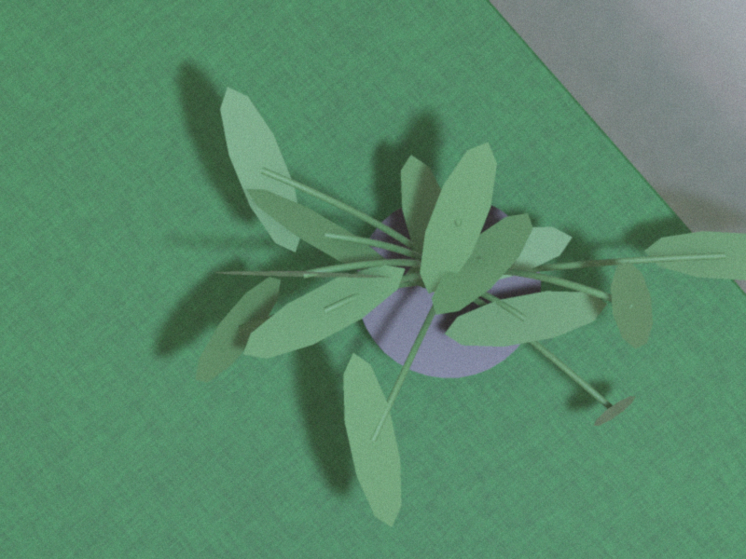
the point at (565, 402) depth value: 2.02 m
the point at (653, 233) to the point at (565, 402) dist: 0.13 m
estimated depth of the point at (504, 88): 2.04 m
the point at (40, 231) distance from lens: 2.03 m
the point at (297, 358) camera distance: 2.02 m
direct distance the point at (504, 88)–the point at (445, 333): 0.21 m
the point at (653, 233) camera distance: 2.03 m
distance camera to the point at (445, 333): 1.91 m
